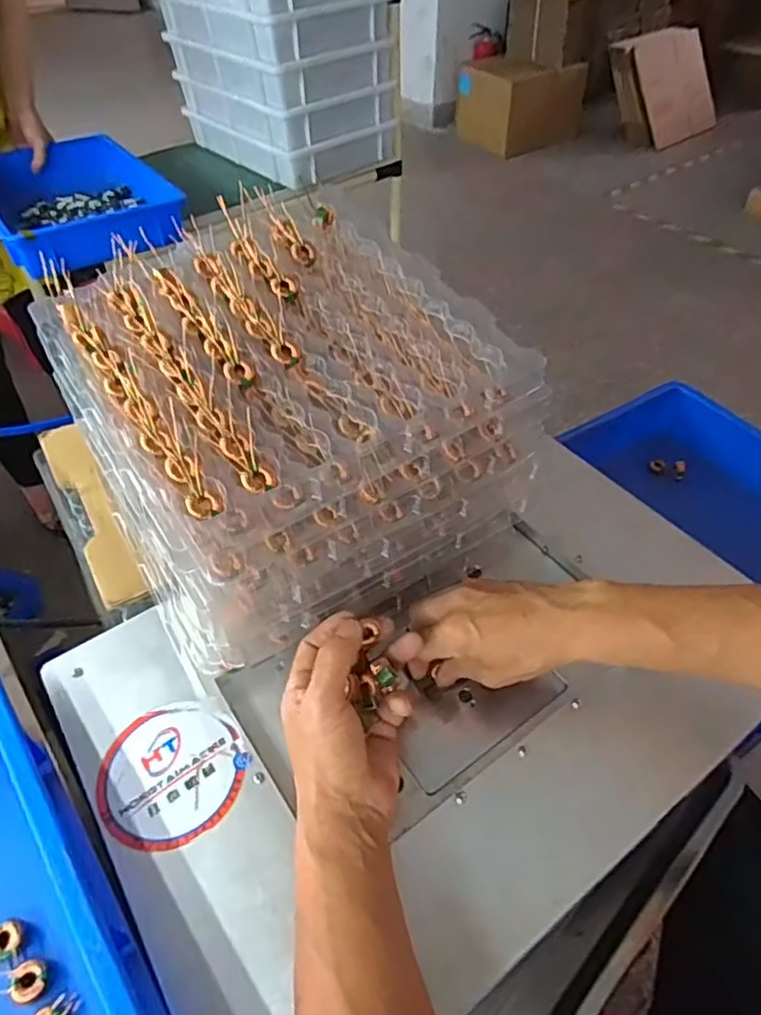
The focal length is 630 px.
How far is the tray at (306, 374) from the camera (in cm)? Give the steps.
Edge pixels: (129, 465), (483, 308)
Real span ≈ 29.7 cm
Span in the image = √((483 − 129)² + (465 − 308)²) = 387 px
Distance from the camera = focal length × real span ÷ span in the image = 630 × 29.7 ÷ 387 = 48.3 cm
